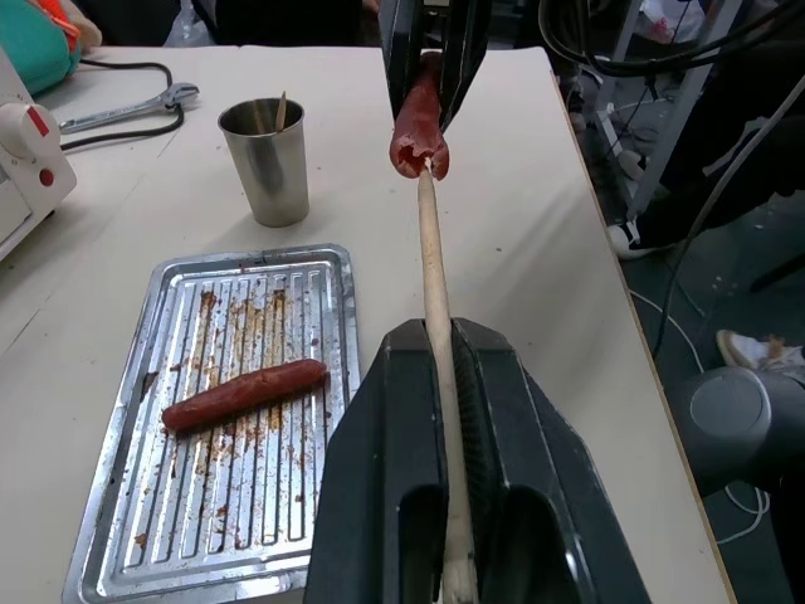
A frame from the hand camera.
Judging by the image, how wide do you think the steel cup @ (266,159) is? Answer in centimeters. I'd estimate 5.3 centimeters.
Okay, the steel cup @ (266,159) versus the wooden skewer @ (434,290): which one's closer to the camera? Closer: the wooden skewer
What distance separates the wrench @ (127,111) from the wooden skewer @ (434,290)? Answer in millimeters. ~564 millimeters
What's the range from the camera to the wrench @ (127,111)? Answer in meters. Approximately 0.532 meters.
